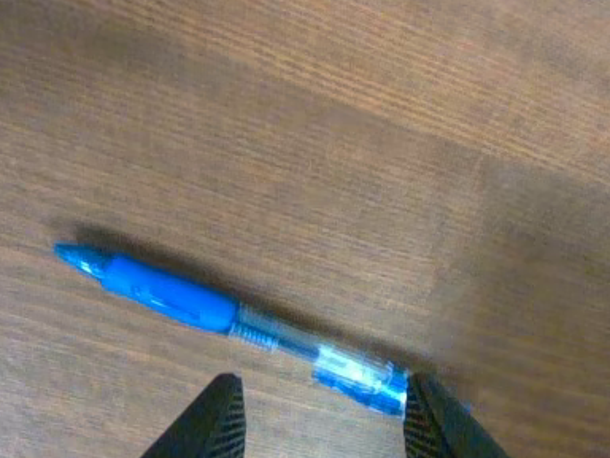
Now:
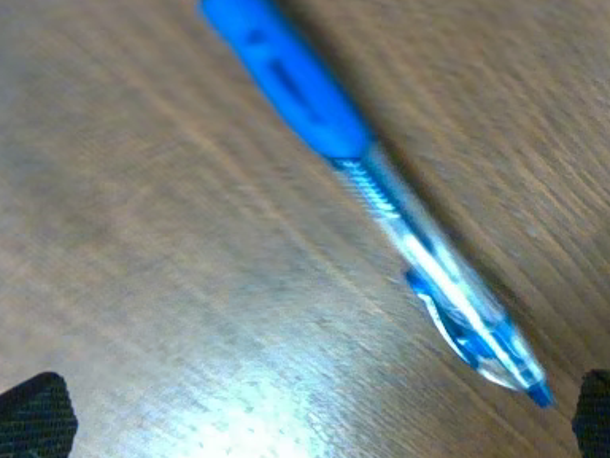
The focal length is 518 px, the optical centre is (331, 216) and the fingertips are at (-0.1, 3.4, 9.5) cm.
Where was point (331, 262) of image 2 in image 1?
[260, 391]
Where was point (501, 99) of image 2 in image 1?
[313, 239]
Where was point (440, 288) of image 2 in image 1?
[339, 375]
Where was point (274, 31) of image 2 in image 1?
[147, 277]
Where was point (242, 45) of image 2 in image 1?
[134, 294]
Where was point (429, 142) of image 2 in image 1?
[282, 286]
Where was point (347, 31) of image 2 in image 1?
[196, 249]
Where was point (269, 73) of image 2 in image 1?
[156, 302]
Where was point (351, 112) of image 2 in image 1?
[216, 298]
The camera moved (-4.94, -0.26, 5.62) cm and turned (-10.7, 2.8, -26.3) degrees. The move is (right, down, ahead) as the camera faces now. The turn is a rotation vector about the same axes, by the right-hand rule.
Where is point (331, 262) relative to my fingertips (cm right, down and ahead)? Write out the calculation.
Match in image 1: (260, 391)
Lens distortion: small
With the camera's turn undone = (260, 391) rotated by (10.7, -2.8, 26.3) degrees = (191, 240)
Disparity in x = 191 − 331 = -140 px
Pixels from centre = 191 − 331 = -140 px
Depth = (focal length × move right − pixels from centre × move ahead) ÷ disparity = (518 × (-4.94) − (-140) × 5.62) ÷ (-140) = (-2558.92 − (-786.8)) ÷ (-140) = -1772.12 ÷ (-140) = 12.7 cm
Right of the camera = (x − centre x) × depth ÷ focal length = (331 − 331) × 12.7 ÷ 518 = 0.0 cm
Down from the camera = (y − centre y) × depth ÷ focal length = (262 − 216) × 12.7 ÷ 518 = 1.1 cm
Offset = (right, down, depth) − fingertips = (0.0, 1.1, 12.7) − (-0.1, 3.4, 9.5) = (0.1, -2.3, 3.2) cm
Is that point where the fingertips would close? no
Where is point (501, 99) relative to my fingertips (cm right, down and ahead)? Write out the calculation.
Match in image 1: (313, 239)
Lens distortion: small
With the camera's turn undone = (313, 239) rotated by (10.7, -2.8, 26.3) degrees = (302, 129)
Disparity in x = 302 − 501 = -199 px
Pixels from centre = 302 − 331 = -29 px
Depth = (focal length × move right − pixels from centre × move ahead) ÷ disparity = (518 × (-4.94) − (-29) × 5.62) ÷ (-199) = (-2558.92 − (-162.98)) ÷ (-199) = -2395.94 ÷ (-199) = 12.0 cm
Right of the camera = (x − centre x) × depth ÷ focal length = (501 − 331) × 12.0 ÷ 518 = 3.9 cm
Down from the camera = (y − centre y) × depth ÷ focal length = (99 − 216) × 12.0 ÷ 518 = -2.7 cm
Offset = (right, down, depth) − fingertips = (3.9, -2.7, 12.0) − (-0.1, 3.4, 9.5) = (4.0, -6.1, 2.5) cm
Is that point where the fingertips would close? no
